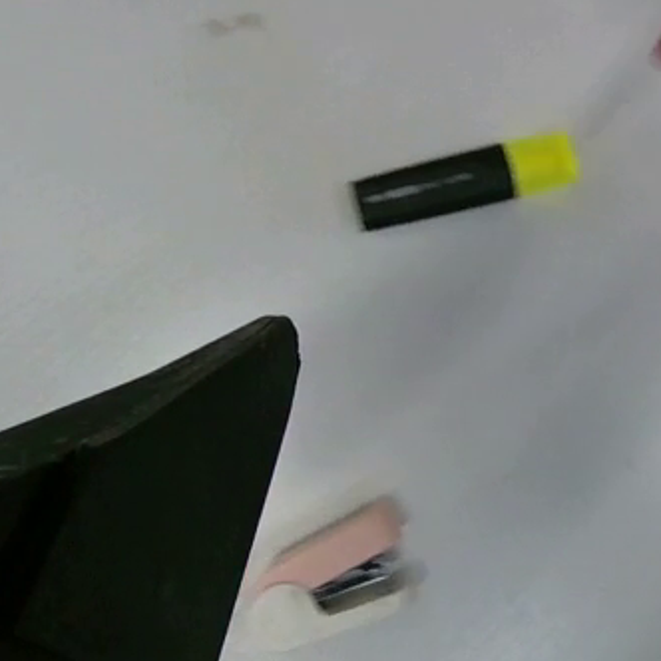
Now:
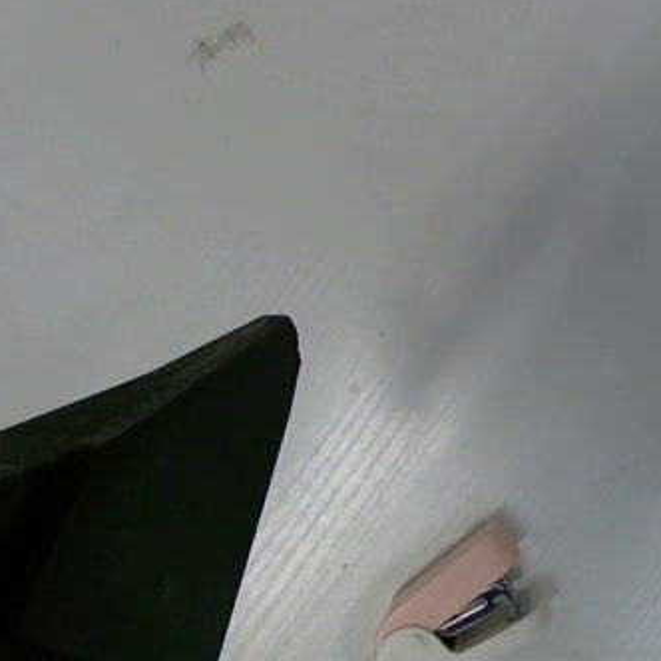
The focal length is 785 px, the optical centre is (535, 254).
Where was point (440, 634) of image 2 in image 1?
[316, 595]
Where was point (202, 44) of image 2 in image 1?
[213, 22]
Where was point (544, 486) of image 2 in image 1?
[432, 481]
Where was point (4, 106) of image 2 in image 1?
[7, 27]
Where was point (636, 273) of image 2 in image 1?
[549, 310]
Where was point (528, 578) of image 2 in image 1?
[401, 562]
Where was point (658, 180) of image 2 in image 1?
[582, 236]
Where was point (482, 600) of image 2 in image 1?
[359, 570]
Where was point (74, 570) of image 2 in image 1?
on the gripper
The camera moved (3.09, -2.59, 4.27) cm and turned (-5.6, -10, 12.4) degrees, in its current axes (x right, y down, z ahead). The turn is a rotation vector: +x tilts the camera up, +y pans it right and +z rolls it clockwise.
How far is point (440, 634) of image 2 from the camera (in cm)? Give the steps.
Same point in image 1: (316, 595)
Lens distortion: small
With the camera's turn undone = (316, 595) rotated by (5.6, 10, -12.4) degrees = (527, 523)
Shift in y = 523 − 634 = -111 px
Pixels from centre = 523 − 254 = 269 px
Depth = (focal length × move down − pixels from centre × move ahead) / shift = (785 × (-2.59) − 269 × 4.27) / (-111) = (-2033.15 − 1148.63) / (-111) = -3181.78 / (-111) = 28.7 cm
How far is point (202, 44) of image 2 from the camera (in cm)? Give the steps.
Same point in image 1: (213, 22)
Lens distortion: small
With the camera's turn undone = (213, 22) rotated by (5.6, 10, -12.4) degrees = (308, 12)
Shift in x = 308 − 202 = 106 px
Pixels from centre = 308 − 535 = -227 px
Depth = (focal length × move right − pixels from centre × move ahead) / shift = (785 × 3.09 − (-227) × 4.27) / 106 = (2425.65 − (-969.29)) / 106 = 3394.94 / 106 = 32.0 cm
